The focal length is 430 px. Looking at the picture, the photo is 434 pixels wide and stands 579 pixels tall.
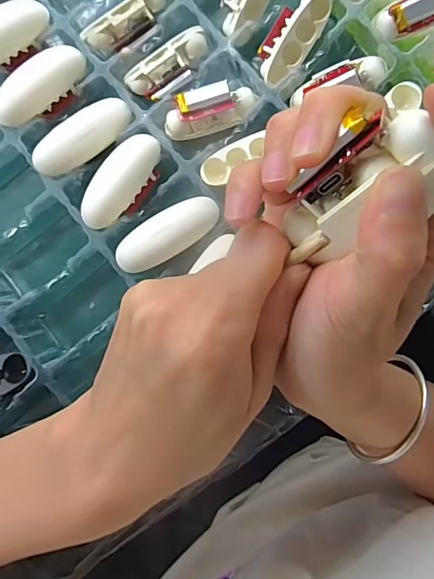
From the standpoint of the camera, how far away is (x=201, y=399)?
0.144 meters

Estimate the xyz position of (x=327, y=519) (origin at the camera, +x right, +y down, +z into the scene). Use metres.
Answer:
(0.074, 0.139, 0.293)

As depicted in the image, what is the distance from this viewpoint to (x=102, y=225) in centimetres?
27.4

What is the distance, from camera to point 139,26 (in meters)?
0.275

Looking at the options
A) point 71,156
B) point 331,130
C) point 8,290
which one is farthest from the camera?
point 8,290

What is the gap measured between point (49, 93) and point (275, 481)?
12.49 inches

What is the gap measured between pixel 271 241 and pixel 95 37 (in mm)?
226

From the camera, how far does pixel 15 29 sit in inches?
10.84

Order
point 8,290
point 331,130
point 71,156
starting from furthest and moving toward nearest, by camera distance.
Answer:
point 8,290 > point 71,156 > point 331,130

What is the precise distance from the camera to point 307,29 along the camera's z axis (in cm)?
24.4

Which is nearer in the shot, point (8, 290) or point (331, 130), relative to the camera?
point (331, 130)

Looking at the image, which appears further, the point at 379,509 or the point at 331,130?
the point at 379,509

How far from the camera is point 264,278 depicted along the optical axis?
0.135m

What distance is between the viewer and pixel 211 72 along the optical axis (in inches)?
10.56

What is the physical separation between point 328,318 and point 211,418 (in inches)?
1.95

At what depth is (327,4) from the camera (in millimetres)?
237

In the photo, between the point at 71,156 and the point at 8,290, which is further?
the point at 8,290

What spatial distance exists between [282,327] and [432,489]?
7.44 inches

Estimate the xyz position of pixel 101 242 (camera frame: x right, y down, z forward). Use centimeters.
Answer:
(-6.8, -3.4, 27.7)

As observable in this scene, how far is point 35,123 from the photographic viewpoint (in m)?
0.284

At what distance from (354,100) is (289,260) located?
53 millimetres

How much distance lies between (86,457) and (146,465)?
26 mm

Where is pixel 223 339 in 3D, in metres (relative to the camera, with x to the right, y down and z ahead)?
(0.004, 0.013, 0.136)
